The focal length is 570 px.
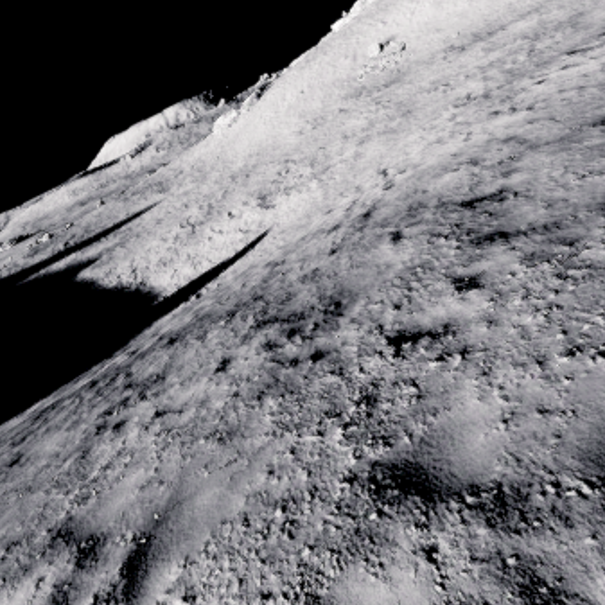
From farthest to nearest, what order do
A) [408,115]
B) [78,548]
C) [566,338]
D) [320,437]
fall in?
[408,115], [78,548], [320,437], [566,338]

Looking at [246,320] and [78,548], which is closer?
[78,548]

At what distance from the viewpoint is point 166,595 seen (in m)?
4.84

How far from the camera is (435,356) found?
5.58m

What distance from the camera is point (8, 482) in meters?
10.3

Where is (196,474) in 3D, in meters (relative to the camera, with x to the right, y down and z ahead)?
(-1.00, 1.63, 6.29)

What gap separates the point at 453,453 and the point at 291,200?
1475 inches

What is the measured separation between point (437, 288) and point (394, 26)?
227ft

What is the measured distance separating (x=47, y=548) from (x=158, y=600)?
8.23ft

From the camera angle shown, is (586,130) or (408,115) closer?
(586,130)

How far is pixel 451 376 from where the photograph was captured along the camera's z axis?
5111 mm

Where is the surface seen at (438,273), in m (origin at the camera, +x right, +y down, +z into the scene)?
(1.79, -0.41, 7.38)

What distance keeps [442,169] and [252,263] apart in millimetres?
17436

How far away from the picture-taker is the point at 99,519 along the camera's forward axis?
6622 millimetres

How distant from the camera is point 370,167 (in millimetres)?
30959

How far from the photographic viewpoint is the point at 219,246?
1699 inches

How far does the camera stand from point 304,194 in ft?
130

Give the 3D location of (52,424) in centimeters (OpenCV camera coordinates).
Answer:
(-488, 225, 1283)

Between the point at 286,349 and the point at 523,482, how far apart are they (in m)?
4.77

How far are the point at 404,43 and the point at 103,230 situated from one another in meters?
48.6

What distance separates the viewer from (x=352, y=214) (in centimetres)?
1752

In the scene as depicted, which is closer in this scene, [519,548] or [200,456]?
[519,548]

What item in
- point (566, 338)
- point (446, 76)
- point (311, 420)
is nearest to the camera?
point (566, 338)
